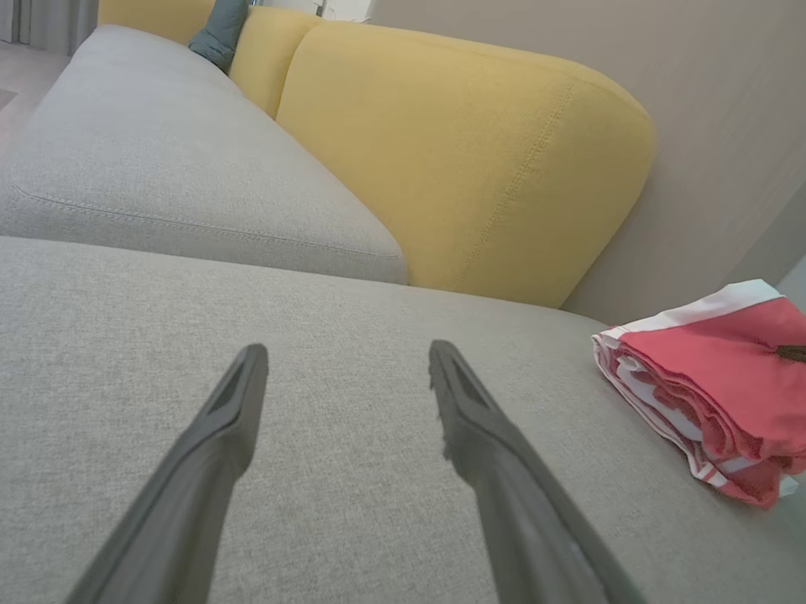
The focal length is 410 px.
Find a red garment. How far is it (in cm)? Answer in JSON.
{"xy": [761, 416], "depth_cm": 29.3}
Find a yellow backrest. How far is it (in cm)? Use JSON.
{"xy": [484, 139], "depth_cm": 60.9}
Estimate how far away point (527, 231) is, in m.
0.619
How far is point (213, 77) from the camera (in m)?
1.468
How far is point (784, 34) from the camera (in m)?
0.543
